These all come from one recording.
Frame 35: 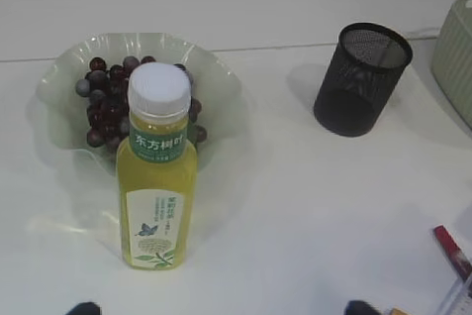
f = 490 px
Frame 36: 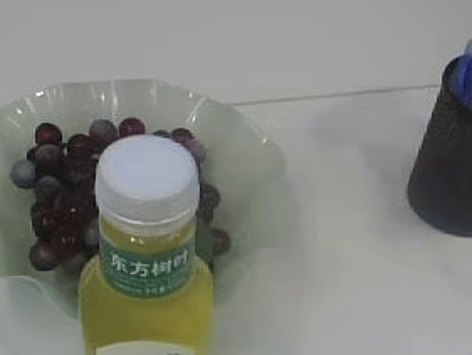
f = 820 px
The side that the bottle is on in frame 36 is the left.
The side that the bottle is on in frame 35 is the left.
